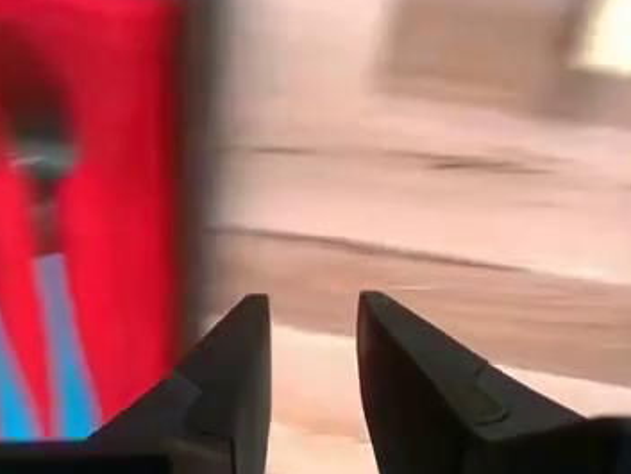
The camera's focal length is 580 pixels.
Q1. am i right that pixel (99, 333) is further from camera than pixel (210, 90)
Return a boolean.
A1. true

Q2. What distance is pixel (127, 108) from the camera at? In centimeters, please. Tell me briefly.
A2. About 18.5 centimeters.

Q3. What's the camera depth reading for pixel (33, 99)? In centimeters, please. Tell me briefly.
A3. Its depth is about 18.8 centimeters.

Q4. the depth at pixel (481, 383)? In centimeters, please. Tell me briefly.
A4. About 7.1 centimeters from the camera.

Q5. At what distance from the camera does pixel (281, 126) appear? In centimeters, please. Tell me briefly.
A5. Looks like 19.9 centimeters.

